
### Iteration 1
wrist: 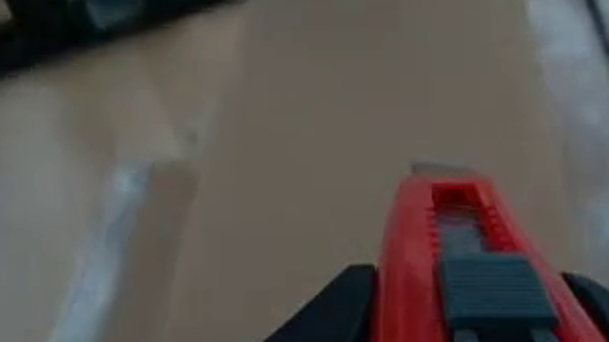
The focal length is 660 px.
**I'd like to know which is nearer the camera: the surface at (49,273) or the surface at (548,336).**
the surface at (548,336)

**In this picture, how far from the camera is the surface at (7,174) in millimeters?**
548 millimeters

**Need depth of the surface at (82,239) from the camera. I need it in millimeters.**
480 millimeters

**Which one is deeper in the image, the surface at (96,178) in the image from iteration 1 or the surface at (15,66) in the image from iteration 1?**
the surface at (15,66) in the image from iteration 1


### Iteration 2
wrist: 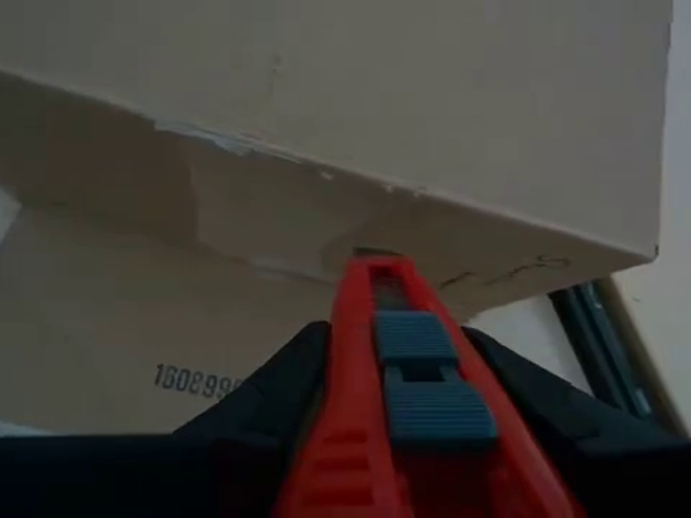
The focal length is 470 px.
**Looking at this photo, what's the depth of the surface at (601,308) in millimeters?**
355 millimeters

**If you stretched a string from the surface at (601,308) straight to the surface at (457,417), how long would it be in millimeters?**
345 millimeters

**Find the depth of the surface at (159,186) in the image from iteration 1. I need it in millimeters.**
504 millimeters

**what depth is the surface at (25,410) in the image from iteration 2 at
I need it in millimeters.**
256 millimeters

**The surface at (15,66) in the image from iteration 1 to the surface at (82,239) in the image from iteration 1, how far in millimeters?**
254 millimeters

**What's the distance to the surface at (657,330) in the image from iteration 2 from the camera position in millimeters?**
369 millimeters

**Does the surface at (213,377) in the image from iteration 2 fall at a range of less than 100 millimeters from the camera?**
nope

